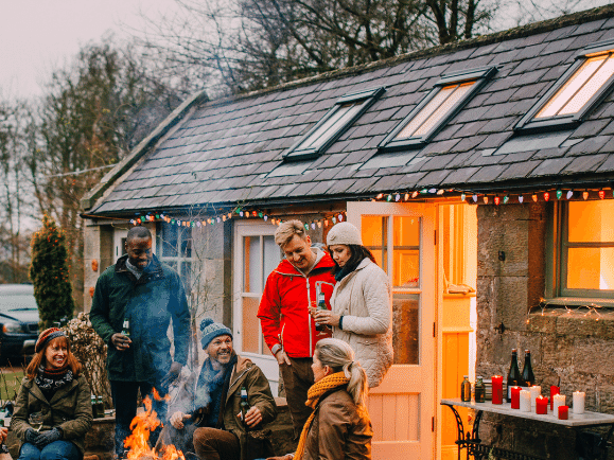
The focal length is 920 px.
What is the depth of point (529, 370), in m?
6.609
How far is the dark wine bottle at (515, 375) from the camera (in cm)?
657.0
